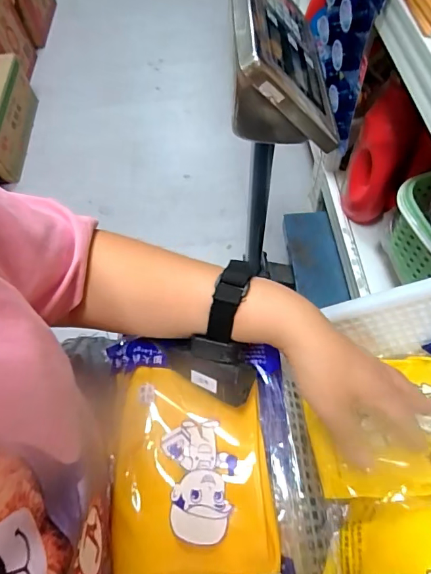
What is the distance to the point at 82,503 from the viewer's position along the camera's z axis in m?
0.242

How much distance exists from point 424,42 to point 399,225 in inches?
11.46

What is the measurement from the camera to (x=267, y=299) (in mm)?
321

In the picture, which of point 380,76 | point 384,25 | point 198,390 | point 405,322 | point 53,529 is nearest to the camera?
point 53,529

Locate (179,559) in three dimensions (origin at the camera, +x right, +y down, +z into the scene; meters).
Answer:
(-0.025, 0.191, 0.326)

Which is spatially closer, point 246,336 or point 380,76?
point 246,336

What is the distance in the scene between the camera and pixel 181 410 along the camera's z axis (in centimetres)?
35.8

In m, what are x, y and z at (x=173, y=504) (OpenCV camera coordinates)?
(-0.030, 0.158, 0.332)

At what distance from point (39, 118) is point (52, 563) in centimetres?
144.5

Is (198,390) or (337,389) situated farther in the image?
(198,390)

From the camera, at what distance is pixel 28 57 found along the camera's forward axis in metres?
1.461

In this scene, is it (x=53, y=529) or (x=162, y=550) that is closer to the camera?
(x=53, y=529)

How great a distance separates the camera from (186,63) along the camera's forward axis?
5.032 feet

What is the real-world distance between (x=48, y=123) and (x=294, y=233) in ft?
3.081

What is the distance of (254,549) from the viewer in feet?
1.061

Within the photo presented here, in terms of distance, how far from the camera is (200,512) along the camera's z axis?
0.328m

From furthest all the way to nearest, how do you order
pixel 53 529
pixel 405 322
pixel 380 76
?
pixel 380 76 > pixel 405 322 > pixel 53 529

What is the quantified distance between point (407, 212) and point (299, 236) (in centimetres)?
37.9

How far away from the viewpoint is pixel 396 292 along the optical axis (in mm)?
382

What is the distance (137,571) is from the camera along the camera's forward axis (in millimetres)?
324

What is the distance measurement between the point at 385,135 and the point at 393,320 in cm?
43.1

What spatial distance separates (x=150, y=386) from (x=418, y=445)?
0.230 metres

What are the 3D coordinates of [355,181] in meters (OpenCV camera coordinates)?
(0.286, -0.220, 0.811)
